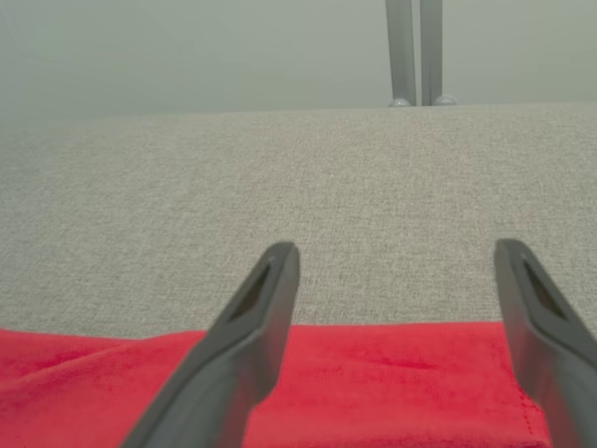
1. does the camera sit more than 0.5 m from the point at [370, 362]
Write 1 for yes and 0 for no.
0
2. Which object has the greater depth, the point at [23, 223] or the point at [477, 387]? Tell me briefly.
It's the point at [23, 223].
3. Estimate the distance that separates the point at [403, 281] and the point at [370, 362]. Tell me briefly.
roughly 0.062 m
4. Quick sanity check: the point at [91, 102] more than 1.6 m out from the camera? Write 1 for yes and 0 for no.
0
